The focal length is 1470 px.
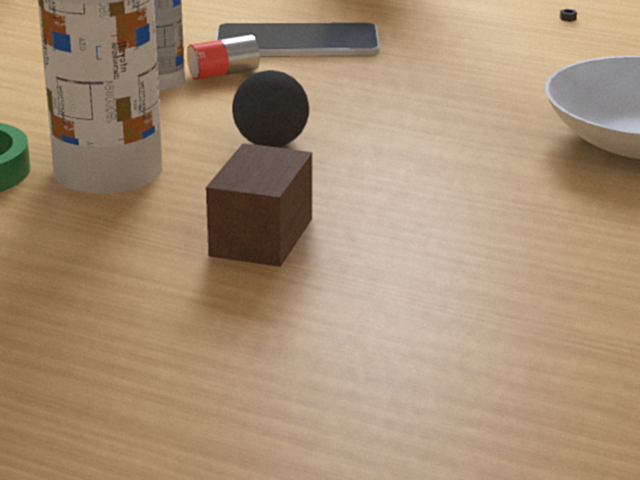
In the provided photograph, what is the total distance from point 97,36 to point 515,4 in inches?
23.83

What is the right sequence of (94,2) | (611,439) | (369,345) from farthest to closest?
1. (94,2)
2. (369,345)
3. (611,439)

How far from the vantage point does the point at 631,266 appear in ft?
3.445

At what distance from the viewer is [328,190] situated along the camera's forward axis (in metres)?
1.159

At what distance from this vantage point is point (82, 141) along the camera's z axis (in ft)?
3.722

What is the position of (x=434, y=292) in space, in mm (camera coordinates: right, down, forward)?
(79, 36, 1016)

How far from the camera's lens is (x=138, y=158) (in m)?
1.152

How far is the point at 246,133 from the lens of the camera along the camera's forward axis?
3.961ft

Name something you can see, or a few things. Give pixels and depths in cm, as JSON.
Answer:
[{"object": "battery", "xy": [223, 57], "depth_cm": 135.6}, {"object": "block", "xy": [259, 204], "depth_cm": 103.0}]

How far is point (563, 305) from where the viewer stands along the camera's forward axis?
1.001 meters

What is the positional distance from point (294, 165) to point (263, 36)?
407 millimetres

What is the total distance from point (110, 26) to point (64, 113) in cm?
8.3

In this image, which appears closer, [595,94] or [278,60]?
[595,94]

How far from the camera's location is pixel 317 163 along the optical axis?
1.204 meters

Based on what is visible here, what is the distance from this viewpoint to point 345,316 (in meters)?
0.988

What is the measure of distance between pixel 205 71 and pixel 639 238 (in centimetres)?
46.0

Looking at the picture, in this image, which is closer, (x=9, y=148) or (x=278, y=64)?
(x=9, y=148)

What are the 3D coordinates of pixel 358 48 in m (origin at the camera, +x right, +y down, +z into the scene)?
(0.037, -0.185, 1.418)
